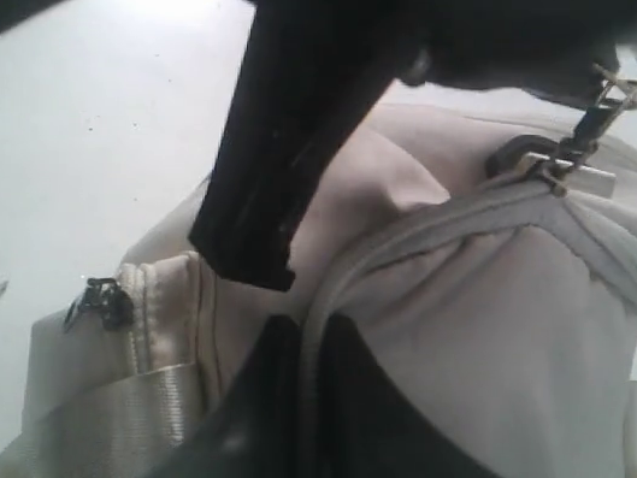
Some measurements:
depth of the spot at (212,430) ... 7.9 cm
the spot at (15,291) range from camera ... 33.3 cm
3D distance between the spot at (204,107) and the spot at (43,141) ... 12.3 cm
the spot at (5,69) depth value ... 39.9 cm
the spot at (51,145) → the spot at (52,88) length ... 4.9 cm
